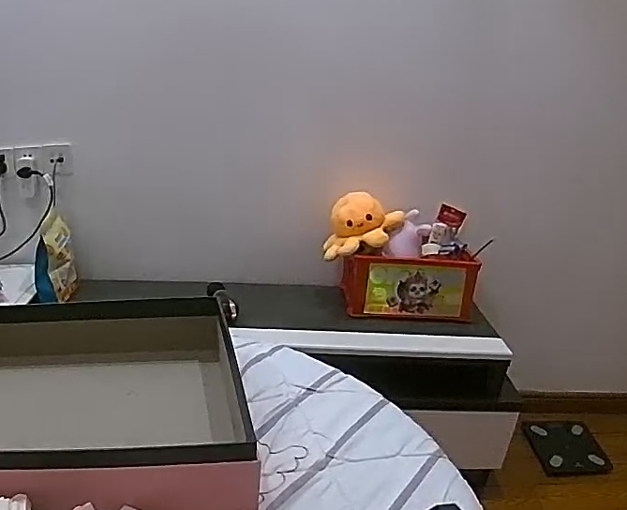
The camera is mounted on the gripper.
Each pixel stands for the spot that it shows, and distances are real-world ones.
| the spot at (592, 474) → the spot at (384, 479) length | 1.44 meters |
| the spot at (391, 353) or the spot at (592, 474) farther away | The spot at (592, 474) |
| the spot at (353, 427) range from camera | 0.45 meters |
